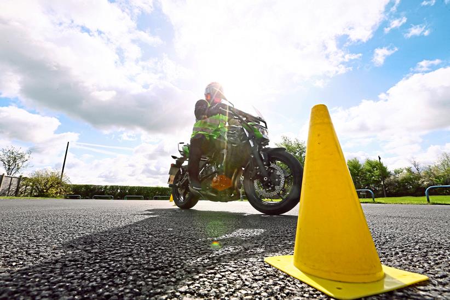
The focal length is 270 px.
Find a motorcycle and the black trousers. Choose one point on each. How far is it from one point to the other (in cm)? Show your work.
Motorcycle: pixel (241, 168), depth ≈ 331.2 cm
Black trousers: pixel (196, 154), depth ≈ 338.2 cm
Difference across the image ≈ 57.9 cm
Depth difference = 338.2 − 331.2 = 7.0 cm
Straight-line distance = √(difference across the image² + depth difference²) = √(57.9² + 7.0²) = 58.3 cm
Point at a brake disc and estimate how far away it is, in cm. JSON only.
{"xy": [275, 186], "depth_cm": 292.7}
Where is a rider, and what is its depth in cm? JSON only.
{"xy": [205, 129], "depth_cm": 339.0}
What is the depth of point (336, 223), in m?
1.35
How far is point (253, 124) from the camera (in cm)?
328.5
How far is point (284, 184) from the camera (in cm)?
290.1
